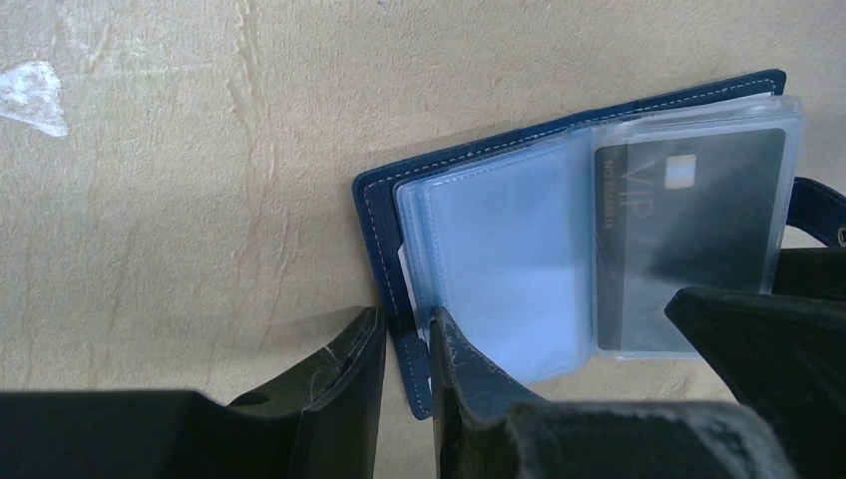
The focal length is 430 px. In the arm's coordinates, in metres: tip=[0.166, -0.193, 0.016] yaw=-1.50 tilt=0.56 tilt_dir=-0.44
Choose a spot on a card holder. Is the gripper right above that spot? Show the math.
Card holder: pixel (374, 184)
Spot straight below the gripper: (405, 313)
Offset right in the image ~ -0.009 m
Offset up in the image ~ 0.047 m
Image right, in the arm's axes = (cos(yaw), sin(yaw)) = (cos(-1.50), sin(-1.50)) = (0.071, -0.997)
Image up, in the arm's axes = (-sin(yaw), cos(yaw)) = (0.997, 0.071)
Move = offset right * image right + offset up * image up = -0.009 * (0.071, -0.997) + 0.047 * (0.997, 0.071) = (0.046, 0.012) m
New position = tip + move = (0.166, -0.193) + (0.046, 0.012) = (0.212, -0.181) m
Length of the move = sqrt(0.046**2 + 0.012**2) = 0.048 m
Lined up (within 0.02 m)? 0.048 >= 0.02, so no
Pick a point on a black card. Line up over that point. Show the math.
Black card: pixel (685, 189)
Spot straight below the gripper: (405, 313)
Offset right in the image ~ 0.090 m
Offset up in the image ~ 0.044 m
Image right, in the arm's axes = (cos(yaw), sin(yaw)) = (cos(-1.50), sin(-1.50)) = (0.071, -0.997)
Image up, in the arm's axes = (-sin(yaw), cos(yaw)) = (0.997, 0.071)
Move = offset right * image right + offset up * image up = 0.090 * (0.071, -0.997) + 0.044 * (0.997, 0.071) = (0.050, -0.087) m
New position = tip + move = (0.166, -0.193) + (0.050, -0.087) = (0.216, -0.280) m
Length of the move = sqrt(0.050**2 + (-0.087)**2) = 0.100 m
Lined up already (within 0.02 m)? 0.100 >= 0.02, so no
